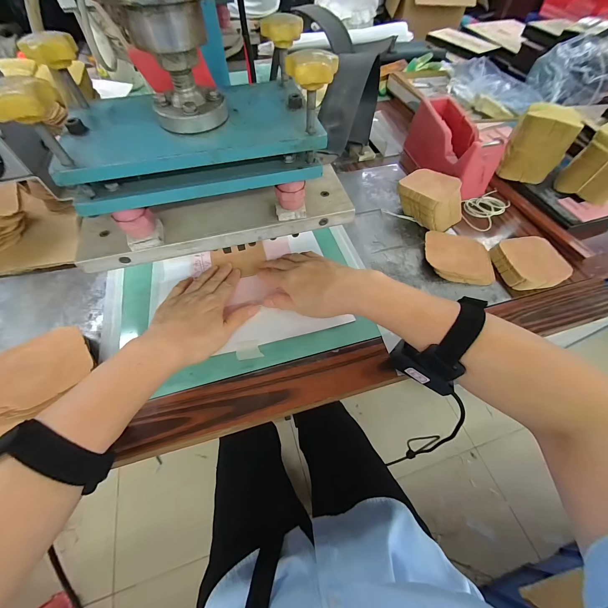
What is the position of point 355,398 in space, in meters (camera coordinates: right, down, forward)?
(0.197, 0.365, 1.042)

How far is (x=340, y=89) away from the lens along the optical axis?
0.410 metres

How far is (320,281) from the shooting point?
29.5 cm

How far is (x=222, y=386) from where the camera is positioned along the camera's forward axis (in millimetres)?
314

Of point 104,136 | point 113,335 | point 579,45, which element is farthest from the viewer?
point 579,45

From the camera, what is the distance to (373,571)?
34.1 centimetres

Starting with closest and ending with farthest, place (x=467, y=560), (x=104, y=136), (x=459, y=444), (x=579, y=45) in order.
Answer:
1. (x=104, y=136)
2. (x=579, y=45)
3. (x=467, y=560)
4. (x=459, y=444)

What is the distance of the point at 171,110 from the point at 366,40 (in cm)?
86.9

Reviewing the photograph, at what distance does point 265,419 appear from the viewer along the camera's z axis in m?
0.303

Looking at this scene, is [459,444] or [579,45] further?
[459,444]

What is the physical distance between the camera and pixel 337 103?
0.403 meters

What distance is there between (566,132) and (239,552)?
32.55 inches

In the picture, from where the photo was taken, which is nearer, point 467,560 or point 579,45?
point 579,45

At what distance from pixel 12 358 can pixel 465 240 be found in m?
0.611

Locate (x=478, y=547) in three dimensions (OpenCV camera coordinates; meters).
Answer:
(0.528, 0.737, 0.819)

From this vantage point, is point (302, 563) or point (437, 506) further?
point (437, 506)

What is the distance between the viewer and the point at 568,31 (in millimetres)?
601

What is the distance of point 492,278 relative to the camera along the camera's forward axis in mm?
391

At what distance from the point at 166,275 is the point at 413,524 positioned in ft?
1.779

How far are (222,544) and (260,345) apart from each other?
1.219 feet

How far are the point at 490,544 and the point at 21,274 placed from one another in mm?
1333

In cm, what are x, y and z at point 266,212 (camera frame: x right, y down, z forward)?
(-4.4, -10.7, 31.7)

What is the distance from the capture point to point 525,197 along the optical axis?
1.543 feet
